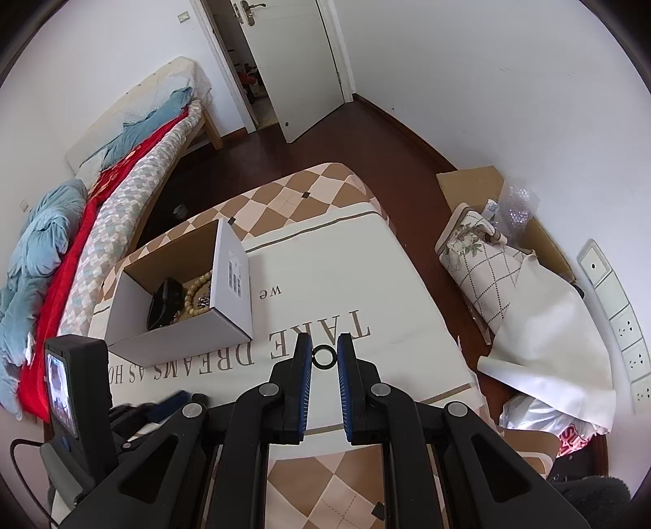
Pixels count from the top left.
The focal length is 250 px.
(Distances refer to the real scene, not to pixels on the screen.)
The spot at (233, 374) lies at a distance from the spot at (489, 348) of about 63 centimetres.
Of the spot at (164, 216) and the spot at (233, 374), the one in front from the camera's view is the spot at (233, 374).
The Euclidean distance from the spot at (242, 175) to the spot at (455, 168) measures 120 centimetres.
